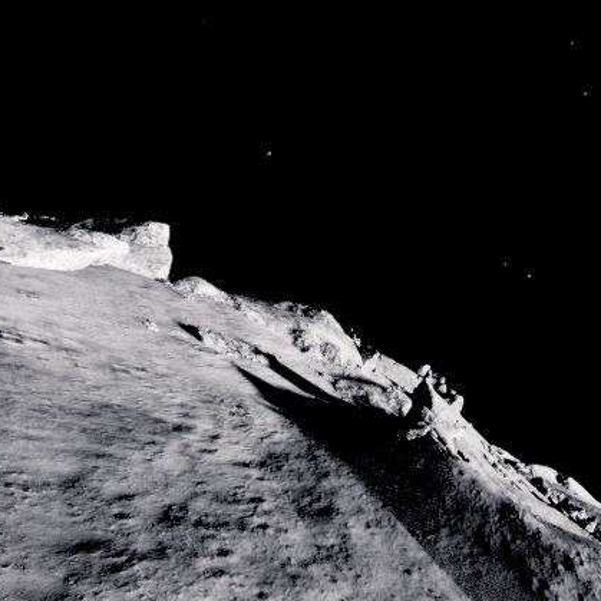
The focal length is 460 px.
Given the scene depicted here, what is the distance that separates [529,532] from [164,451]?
1340 centimetres

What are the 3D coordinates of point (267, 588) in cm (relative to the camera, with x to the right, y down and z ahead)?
(-63, 575, 895)

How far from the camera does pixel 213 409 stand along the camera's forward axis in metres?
20.2

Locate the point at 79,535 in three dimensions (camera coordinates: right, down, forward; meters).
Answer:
(-3.92, 4.25, 8.34)

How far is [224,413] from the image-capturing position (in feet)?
66.9

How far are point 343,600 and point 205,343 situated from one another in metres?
21.2

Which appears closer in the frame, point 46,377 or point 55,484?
point 55,484

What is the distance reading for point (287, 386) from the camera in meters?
29.9

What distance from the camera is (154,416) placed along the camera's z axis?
54.3 ft

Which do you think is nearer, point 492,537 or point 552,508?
point 492,537

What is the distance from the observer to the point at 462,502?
57.1 feet

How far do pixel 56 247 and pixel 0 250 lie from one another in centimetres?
379

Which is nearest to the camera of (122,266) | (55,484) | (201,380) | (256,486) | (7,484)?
(7,484)

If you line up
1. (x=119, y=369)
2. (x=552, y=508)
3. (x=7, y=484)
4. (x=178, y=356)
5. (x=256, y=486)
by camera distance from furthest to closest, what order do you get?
(x=552, y=508) → (x=178, y=356) → (x=119, y=369) → (x=256, y=486) → (x=7, y=484)

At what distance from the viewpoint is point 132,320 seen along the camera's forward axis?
26.6 meters

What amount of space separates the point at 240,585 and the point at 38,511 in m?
3.97

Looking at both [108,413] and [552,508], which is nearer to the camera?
[108,413]

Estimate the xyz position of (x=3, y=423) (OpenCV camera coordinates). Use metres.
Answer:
(-7.06, 3.01, 11.36)

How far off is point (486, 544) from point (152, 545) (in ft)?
37.8

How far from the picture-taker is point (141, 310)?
29273 mm

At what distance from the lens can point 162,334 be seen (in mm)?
26922

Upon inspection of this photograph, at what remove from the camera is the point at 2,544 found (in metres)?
7.26

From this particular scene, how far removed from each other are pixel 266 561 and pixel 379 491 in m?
8.44
